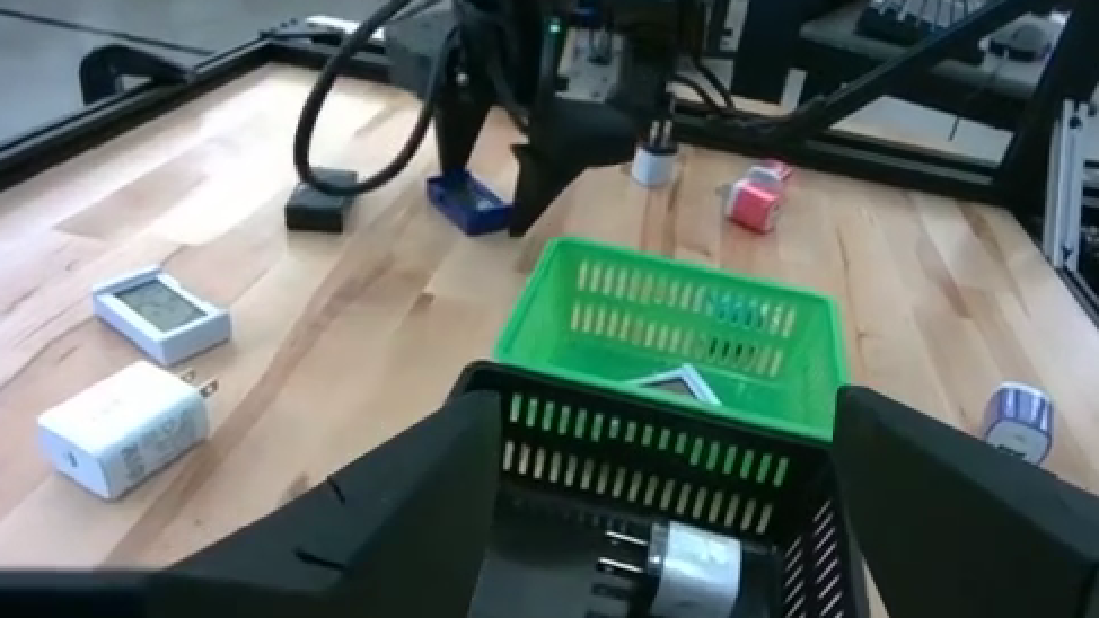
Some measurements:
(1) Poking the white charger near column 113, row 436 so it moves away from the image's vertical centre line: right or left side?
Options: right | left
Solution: right
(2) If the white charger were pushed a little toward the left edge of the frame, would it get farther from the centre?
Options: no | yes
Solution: yes
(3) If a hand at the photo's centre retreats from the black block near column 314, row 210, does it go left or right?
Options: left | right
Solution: right
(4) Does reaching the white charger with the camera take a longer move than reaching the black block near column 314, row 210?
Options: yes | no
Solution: no
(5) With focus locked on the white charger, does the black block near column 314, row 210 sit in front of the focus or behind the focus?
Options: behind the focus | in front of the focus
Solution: behind the focus
